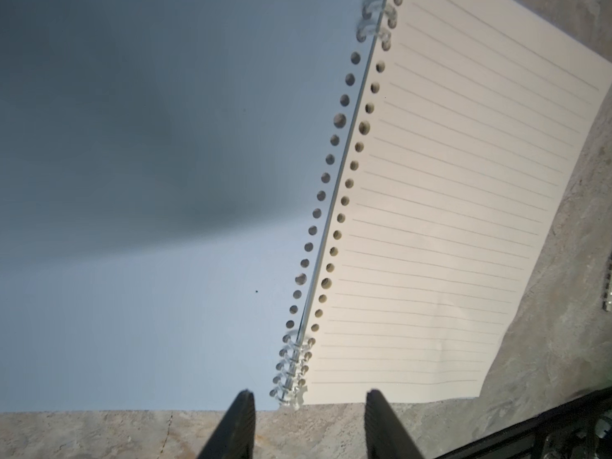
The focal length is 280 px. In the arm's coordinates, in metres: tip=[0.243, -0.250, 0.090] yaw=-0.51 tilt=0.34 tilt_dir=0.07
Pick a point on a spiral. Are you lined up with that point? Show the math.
Spiral: at (294, 364)
Where the gripper would land: (272, 292)
Error right in the image ≈ 0.012 m
Error up in the image ≈ -0.053 m
Image right, in the arm's axes = (cos(yaw), sin(yaw)) = (cos(-0.51), sin(-0.51)) = (0.873, -0.488)
Image up, in the arm's axes = (-sin(yaw), cos(yaw)) = (0.488, 0.873)
Move = error right * image right + error up * image up = 0.012 * (0.873, -0.488) + (-0.053) * (0.488, 0.873) = (-0.015, -0.052) m
Target = tip + move = (0.243, -0.250) + (-0.015, -0.052) = (0.228, -0.302) m
Distance to move = sqrt((-0.015)^2 + (-0.052)^2) = 0.054 m
Lined up (within 0.02 m)? 0.054 >= 0.02, so no
